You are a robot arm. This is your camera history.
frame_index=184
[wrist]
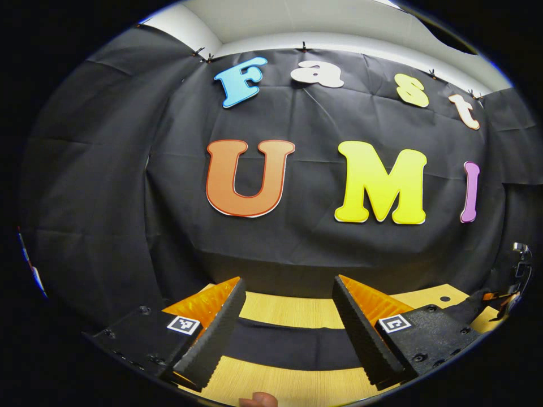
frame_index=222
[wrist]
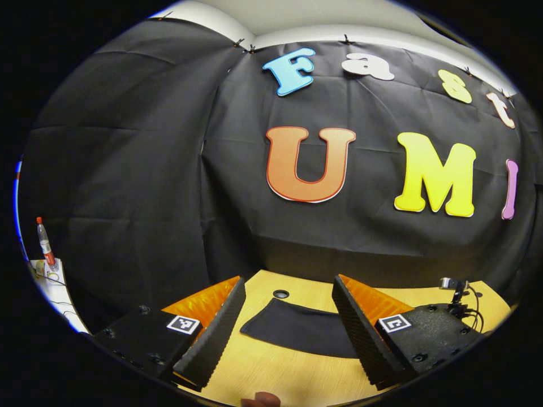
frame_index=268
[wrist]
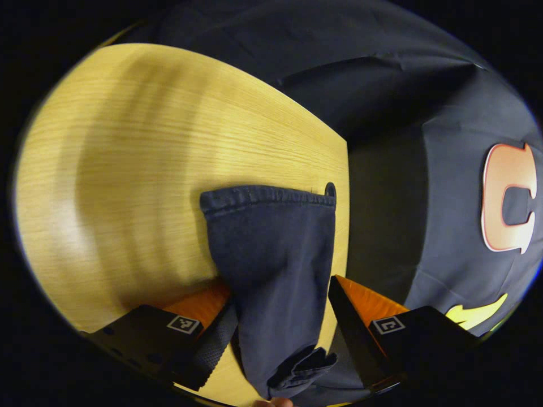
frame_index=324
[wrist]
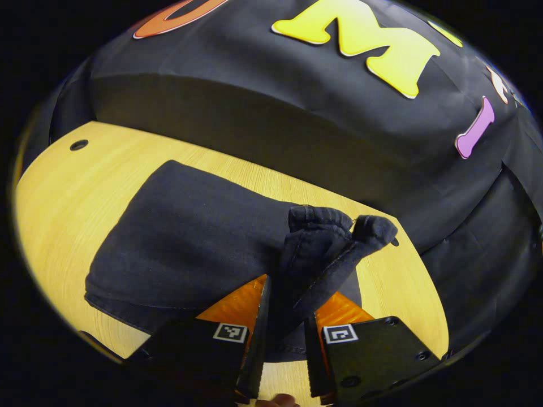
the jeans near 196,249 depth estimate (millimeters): 167
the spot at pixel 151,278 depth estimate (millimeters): 126
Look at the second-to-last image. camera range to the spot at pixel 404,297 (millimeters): 284
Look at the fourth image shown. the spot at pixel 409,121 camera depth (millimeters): 270
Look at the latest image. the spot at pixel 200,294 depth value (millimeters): 133
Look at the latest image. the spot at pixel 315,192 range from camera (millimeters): 381
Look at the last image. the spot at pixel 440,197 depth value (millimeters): 437
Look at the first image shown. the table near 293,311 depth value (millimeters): 511
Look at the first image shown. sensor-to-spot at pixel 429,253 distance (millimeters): 460
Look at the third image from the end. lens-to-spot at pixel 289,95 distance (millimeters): 664
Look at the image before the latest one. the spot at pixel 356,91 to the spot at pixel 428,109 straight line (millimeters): 181
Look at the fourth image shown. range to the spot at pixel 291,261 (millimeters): 128
